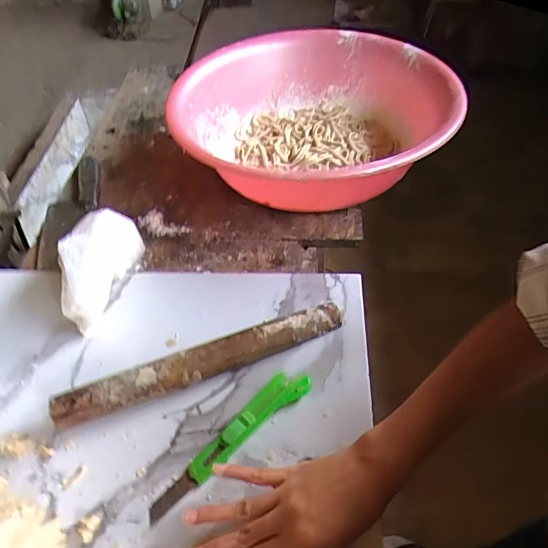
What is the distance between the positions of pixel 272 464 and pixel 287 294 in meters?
0.202

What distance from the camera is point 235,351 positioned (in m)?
0.482

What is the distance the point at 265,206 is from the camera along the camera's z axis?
0.666 meters

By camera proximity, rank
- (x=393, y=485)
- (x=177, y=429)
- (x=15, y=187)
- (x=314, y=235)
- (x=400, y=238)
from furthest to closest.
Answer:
(x=15, y=187)
(x=400, y=238)
(x=314, y=235)
(x=177, y=429)
(x=393, y=485)

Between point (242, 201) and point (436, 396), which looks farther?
point (242, 201)

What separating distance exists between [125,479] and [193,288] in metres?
0.235

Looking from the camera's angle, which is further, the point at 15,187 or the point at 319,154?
the point at 15,187

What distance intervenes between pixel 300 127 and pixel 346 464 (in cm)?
57.6

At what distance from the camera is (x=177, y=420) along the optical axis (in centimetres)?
46.4

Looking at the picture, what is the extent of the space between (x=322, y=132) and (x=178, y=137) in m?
0.254

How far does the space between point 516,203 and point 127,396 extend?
55.09 inches

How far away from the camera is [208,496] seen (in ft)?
1.363

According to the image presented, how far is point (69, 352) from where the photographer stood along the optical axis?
52.1 centimetres

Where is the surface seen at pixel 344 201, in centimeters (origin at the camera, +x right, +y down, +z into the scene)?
(9.6, -9.8, 62.5)

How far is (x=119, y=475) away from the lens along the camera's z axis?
16.86 inches

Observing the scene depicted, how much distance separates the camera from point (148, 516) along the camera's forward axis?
0.408m

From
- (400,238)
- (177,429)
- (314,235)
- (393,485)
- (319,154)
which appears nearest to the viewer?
(393,485)

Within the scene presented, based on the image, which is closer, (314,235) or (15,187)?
(314,235)

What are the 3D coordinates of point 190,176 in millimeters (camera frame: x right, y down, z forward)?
(-130, -152, 722)

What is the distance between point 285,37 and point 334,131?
0.201 metres

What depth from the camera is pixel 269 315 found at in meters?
0.545

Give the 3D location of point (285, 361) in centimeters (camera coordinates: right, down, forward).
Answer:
(1.2, 9.3, 49.4)

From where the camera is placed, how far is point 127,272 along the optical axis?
23.37 inches
